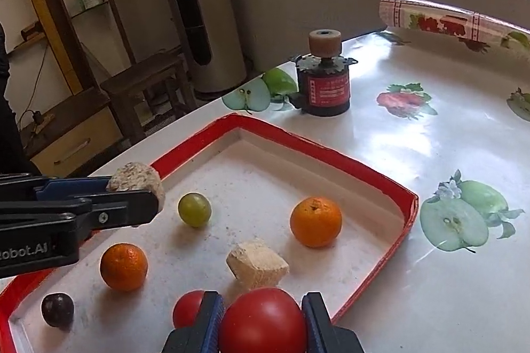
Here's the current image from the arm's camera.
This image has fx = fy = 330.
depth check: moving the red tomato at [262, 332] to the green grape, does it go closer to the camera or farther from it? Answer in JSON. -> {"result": "farther"}
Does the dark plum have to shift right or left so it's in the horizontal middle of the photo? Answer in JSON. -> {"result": "right"}
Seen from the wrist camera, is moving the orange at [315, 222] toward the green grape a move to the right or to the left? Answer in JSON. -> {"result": "left"}
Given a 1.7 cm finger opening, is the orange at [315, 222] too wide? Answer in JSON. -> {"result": true}
